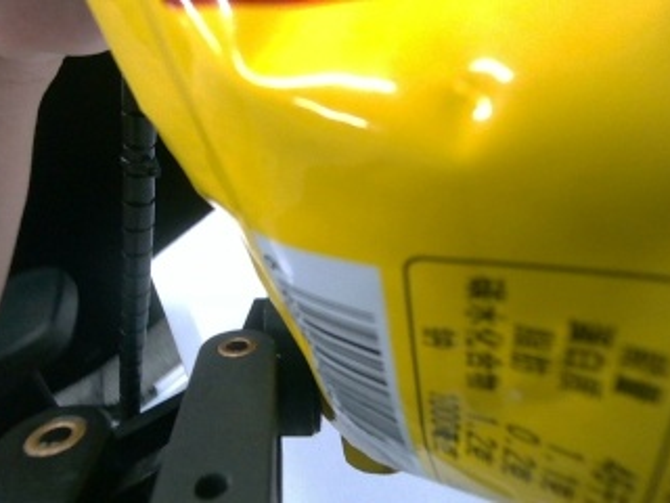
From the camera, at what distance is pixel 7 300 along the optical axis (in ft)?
0.867

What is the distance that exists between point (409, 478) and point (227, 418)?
0.156 metres

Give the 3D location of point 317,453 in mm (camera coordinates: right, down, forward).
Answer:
(-9, 100, 224)

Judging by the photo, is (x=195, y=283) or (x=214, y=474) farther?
(x=195, y=283)

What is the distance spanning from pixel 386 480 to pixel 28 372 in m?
0.195

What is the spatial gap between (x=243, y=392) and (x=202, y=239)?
1.137ft

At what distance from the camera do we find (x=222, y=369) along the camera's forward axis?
0.259 feet

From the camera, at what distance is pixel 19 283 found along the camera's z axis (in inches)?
10.88

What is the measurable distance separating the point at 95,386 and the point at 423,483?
4.713ft

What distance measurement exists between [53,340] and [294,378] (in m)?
0.214

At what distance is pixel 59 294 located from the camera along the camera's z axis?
0.265 metres

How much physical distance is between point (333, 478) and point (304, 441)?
2.7cm

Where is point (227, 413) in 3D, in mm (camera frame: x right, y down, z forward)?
(-16, 24, 68)

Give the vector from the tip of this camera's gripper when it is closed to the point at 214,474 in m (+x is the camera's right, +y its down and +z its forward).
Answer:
(-0.027, 0.022, -0.054)

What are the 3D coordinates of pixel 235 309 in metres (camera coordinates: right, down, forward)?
(-0.070, 0.041, 0.324)

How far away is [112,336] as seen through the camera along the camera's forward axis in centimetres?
128.1

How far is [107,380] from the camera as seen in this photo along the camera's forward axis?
136.1 centimetres

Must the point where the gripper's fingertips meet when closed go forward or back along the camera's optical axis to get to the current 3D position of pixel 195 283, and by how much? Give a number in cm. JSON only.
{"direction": "forward", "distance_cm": 25.5}

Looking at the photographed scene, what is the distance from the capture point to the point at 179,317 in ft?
1.148

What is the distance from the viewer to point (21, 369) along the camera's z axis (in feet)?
0.793

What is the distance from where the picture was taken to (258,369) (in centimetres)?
7.9
